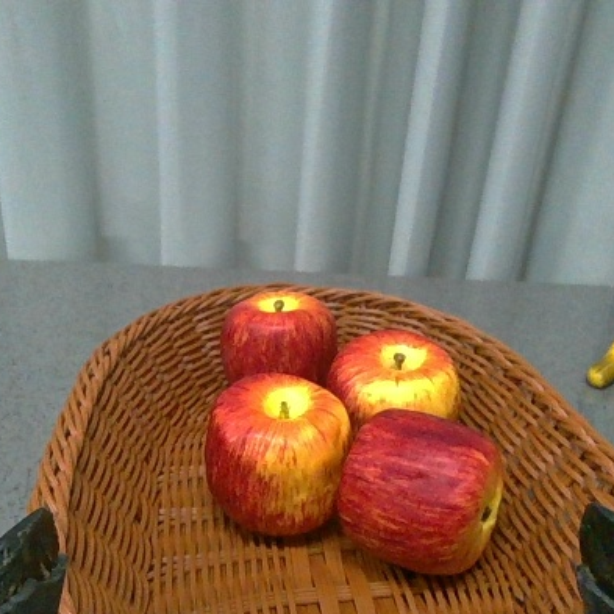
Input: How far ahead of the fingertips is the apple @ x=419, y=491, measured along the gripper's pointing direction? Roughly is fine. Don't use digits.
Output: eleven centimetres
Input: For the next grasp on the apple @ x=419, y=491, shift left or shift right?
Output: right
